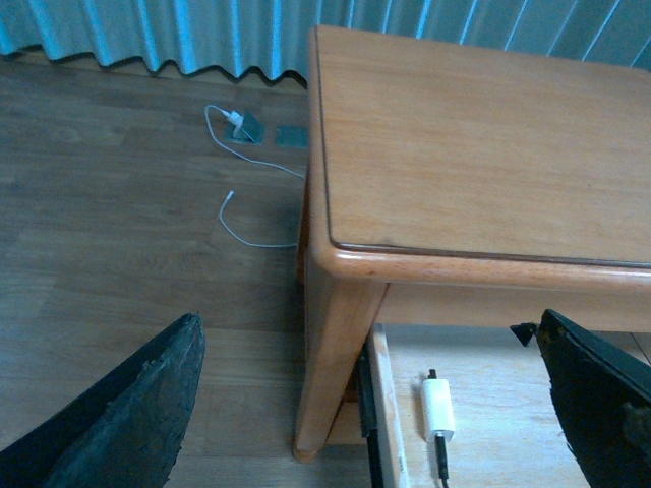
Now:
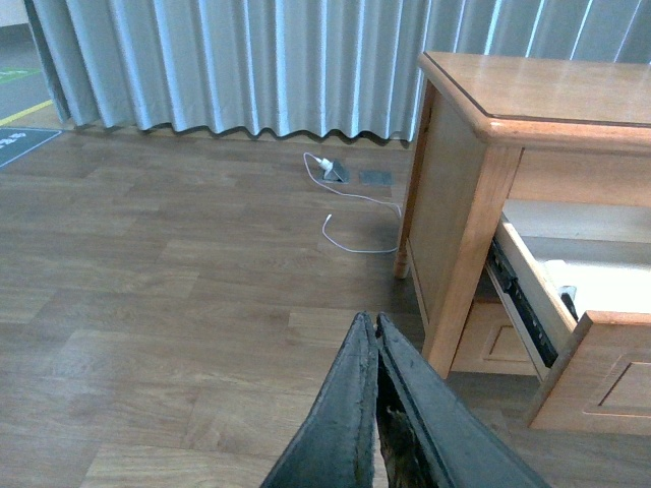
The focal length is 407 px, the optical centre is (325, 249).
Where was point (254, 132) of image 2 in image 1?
[153, 67]
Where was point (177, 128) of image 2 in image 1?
[50, 55]
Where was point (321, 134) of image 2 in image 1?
[236, 74]
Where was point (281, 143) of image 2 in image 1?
[187, 83]
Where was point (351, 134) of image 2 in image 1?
[272, 75]
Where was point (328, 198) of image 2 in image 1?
[233, 166]
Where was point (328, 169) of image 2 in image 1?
[237, 125]
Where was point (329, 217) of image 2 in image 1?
[230, 194]
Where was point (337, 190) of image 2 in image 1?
[245, 155]
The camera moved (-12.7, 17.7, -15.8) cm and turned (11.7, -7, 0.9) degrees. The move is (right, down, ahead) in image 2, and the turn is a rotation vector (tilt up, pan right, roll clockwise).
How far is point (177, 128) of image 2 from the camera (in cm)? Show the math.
Match in image 1: (50, 55)
Lens distortion: small
Without the rotation = (50, 55) rotated by (-11.7, 7, -0.9) degrees = (130, 162)
Disparity in x = 130 - 177 = -47 px
Pixels from centre = 130 - 325 = -195 px
Depth = (focal length × move right - pixels from centre × move ahead) / disparity = (407 × (-12.7) - (-195) × (-15.8)) / (-47) = (-5168.9 - 3081) / (-47) = -8249.9 / (-47) = 175.5 cm
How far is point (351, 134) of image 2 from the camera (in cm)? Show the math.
Match in image 1: (272, 75)
Lens distortion: small
Without the rotation = (272, 75) rotated by (-11.7, 7, -0.9) degrees = (322, 168)
Disparity in y = 168 - 134 = 34 px
Pixels from centre = 168 - 249 = -81 px
Depth = (focal length × move down - pixels from centre × move ahead) / disparity = (407 × 17.7 - (-81) × (-15.8)) / 34 = (7203.9 - 1279.8) / 34 = 5924.1 / 34 = 174.2 cm
